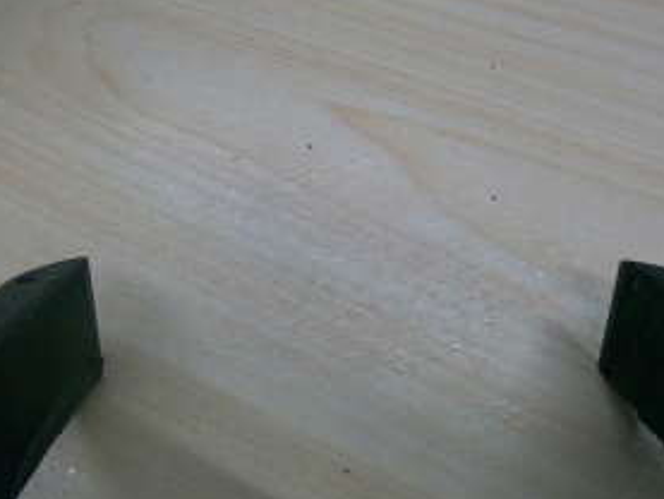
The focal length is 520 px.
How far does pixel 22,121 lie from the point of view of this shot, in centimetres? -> Roughly 11.9 centimetres.
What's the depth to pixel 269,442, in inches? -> 3.6 inches, roughly.
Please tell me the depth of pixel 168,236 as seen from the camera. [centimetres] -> Maybe 10.8 centimetres.
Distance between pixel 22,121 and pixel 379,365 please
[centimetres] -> Approximately 10.0 centimetres.
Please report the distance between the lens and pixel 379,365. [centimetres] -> Close to 9.8 centimetres.
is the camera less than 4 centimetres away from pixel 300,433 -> No
